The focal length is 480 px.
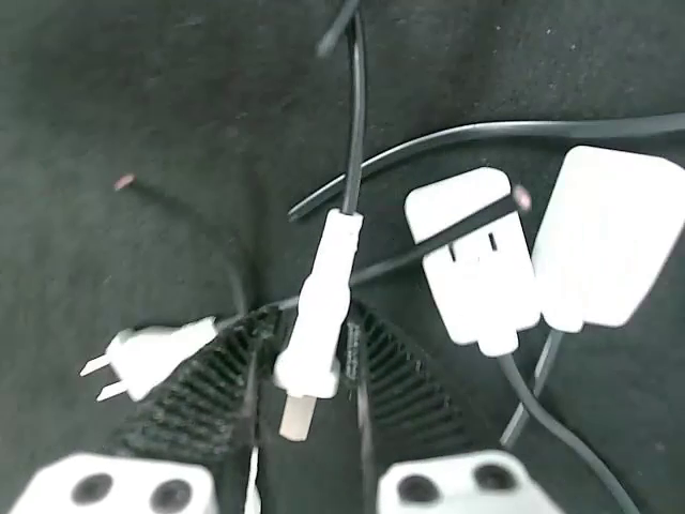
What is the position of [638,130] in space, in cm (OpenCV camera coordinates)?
(8.9, -3.5, 14.4)

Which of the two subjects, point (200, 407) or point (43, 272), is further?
point (43, 272)

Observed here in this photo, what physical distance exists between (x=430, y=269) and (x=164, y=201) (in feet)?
0.310

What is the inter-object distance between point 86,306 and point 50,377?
3.9 centimetres

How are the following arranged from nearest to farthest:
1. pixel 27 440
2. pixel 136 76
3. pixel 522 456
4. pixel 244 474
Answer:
pixel 244 474
pixel 136 76
pixel 522 456
pixel 27 440

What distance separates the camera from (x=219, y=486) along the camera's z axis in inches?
3.06

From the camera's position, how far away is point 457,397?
0.095m

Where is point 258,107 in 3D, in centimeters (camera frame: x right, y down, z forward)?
(-2.5, -4.5, 15.6)

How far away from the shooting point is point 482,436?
0.086 m

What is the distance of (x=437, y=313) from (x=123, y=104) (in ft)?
0.417

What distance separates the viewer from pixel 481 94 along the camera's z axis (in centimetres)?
14.7

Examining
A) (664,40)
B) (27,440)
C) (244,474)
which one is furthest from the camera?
(27,440)

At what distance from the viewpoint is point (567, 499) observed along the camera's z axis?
0.618ft

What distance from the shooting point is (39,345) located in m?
0.195

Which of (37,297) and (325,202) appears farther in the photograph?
(37,297)

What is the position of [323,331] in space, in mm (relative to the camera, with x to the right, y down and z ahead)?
(-3, 20, 118)

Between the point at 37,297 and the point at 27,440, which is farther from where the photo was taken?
the point at 27,440

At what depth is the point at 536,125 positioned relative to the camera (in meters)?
0.147

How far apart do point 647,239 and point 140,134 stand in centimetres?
15.7

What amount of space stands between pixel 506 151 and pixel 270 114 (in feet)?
0.247

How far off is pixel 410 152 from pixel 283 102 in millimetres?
43

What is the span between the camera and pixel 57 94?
0.534ft

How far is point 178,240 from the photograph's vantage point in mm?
174
